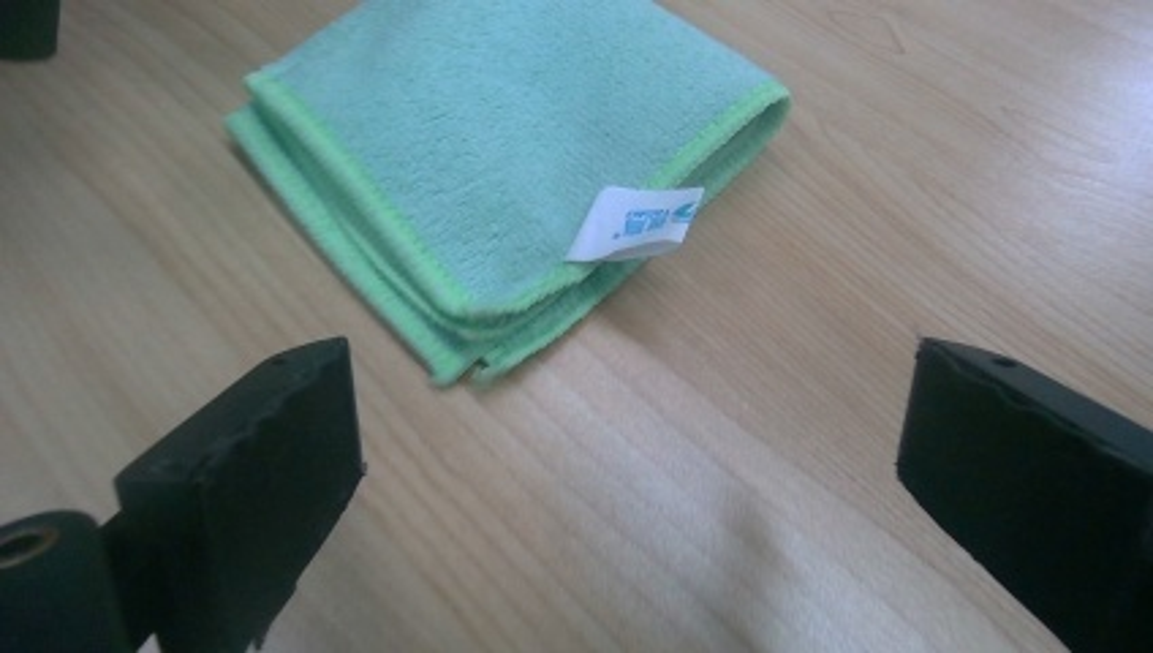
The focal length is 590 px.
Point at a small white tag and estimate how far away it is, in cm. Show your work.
Pixel: (637, 221)
Opposite edges: (634, 191), (634, 257)
Size in pixels = 257 − 191 = 66 px
Actual size ≈ 1.7 cm
Depth = focal length × actual size / size in pixels = 590 × 1.7 / 66 = 15.2 cm
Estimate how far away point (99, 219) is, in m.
0.174
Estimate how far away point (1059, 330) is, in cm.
15.9
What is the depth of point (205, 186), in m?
0.179
